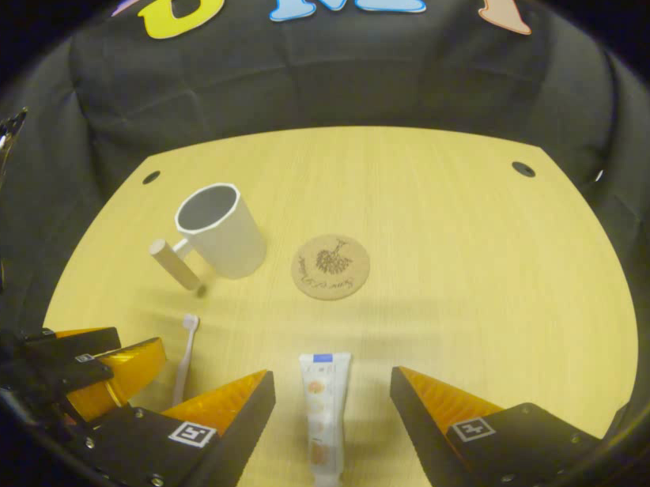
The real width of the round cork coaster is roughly 3.6 inches.
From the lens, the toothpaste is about 9.3 inches away.
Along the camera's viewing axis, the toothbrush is 11.6 inches out.
